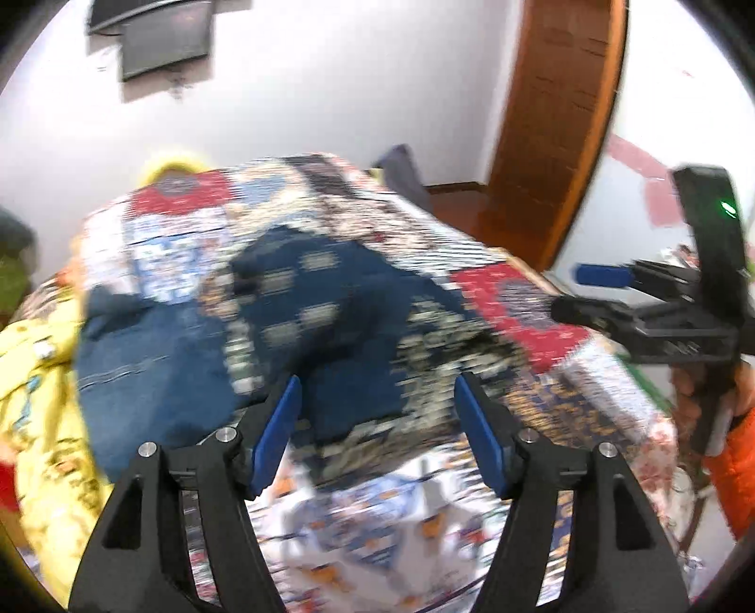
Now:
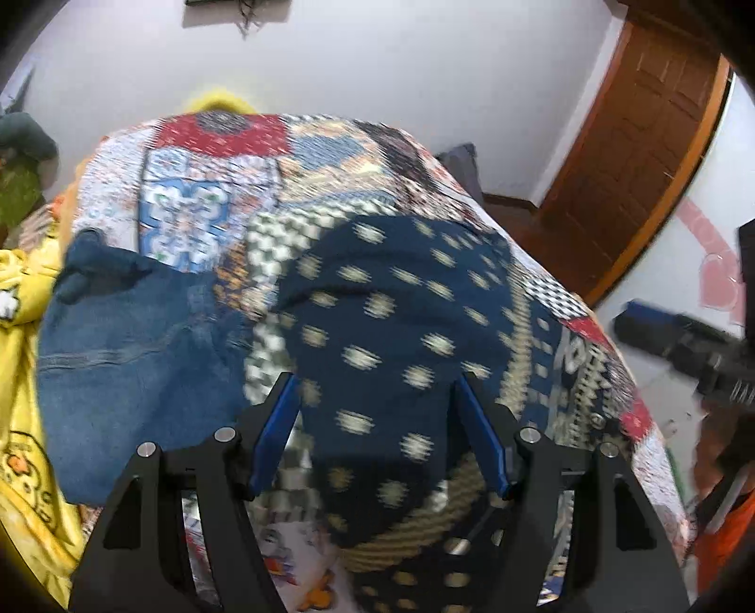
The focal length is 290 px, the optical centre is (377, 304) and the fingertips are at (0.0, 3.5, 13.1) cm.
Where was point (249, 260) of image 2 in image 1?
[218, 282]
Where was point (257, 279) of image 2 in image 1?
[225, 294]
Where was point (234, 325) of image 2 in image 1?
[214, 326]
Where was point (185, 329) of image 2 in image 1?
[182, 338]
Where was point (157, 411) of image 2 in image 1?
[170, 401]
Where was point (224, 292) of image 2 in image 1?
[205, 308]
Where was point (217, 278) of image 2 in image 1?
[199, 302]
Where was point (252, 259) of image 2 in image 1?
[220, 281]
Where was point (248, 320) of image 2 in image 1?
[223, 321]
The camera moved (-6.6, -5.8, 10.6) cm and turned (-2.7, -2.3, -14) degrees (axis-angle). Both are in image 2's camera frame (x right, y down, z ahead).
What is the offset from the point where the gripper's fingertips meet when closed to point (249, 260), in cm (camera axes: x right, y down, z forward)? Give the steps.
Match in image 1: (218, 282)
Lens distortion: too large to triangulate
Estimated depth ≈ 28.5 cm
Right of the camera ≈ -13.6 cm
Down from the camera ≈ -4.7 cm
Offset = (right, down, depth) - fingertips = (-13.6, -4.7, 28.5) - (0.0, 3.5, 13.1) = (-13.6, -8.2, 15.4) cm
Is that point where the fingertips would close? no
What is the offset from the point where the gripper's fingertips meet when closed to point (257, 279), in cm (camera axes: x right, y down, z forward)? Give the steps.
Match in image 1: (225, 294)
Lens distortion: too large to triangulate
Estimated depth ≈ 28.2 cm
Right of the camera ≈ -12.5 cm
Down from the camera ≈ -2.6 cm
Offset = (right, down, depth) - fingertips = (-12.5, -2.6, 28.2) - (0.0, 3.5, 13.1) = (-12.5, -6.1, 15.1) cm
Is that point where the fingertips would close? no
